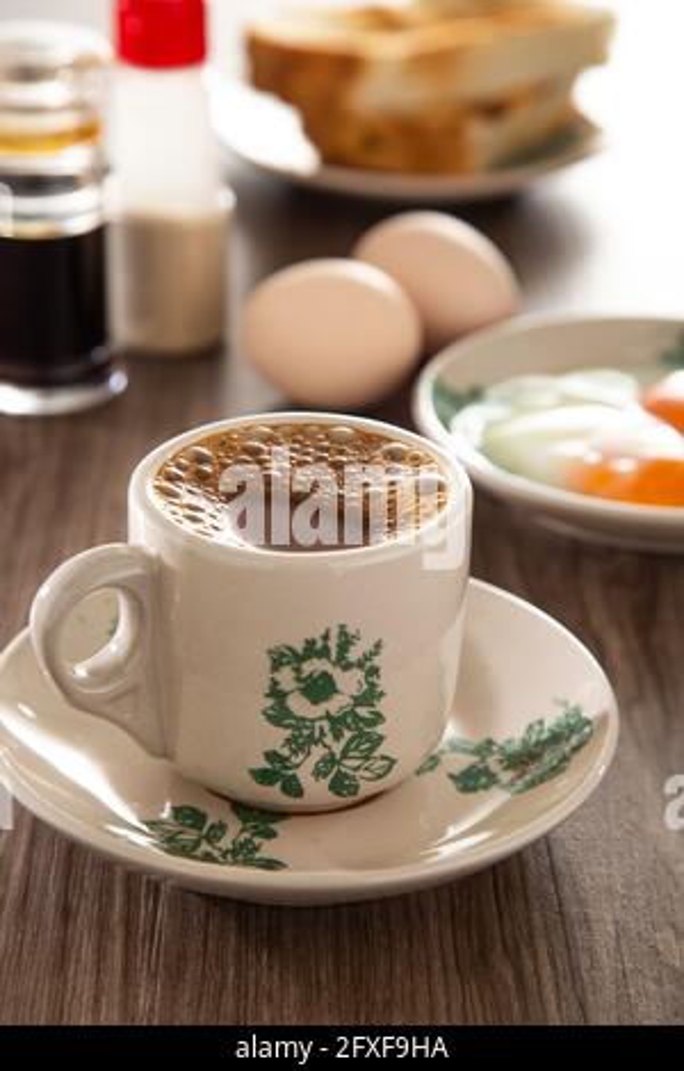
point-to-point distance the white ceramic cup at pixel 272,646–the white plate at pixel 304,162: 53cm
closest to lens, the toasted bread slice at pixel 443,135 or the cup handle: the cup handle
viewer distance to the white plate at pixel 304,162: 117cm
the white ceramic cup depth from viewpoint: 67cm
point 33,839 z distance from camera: 72cm
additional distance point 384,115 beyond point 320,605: 47cm
